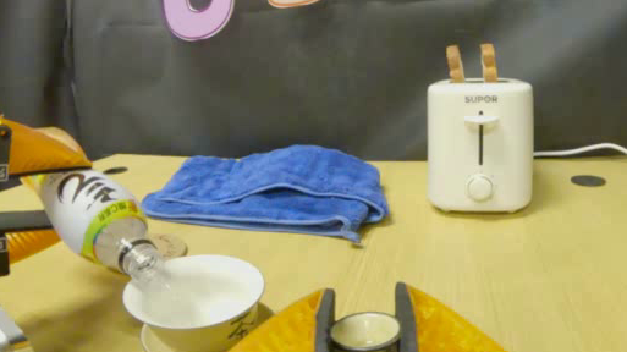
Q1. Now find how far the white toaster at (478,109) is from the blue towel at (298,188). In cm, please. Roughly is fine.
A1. It's about 23 cm.

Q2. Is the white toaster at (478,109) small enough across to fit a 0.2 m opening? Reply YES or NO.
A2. YES.

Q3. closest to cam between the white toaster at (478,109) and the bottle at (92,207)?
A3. That's the bottle.

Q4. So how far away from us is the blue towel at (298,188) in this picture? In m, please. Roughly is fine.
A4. I'd estimate 0.46 m.

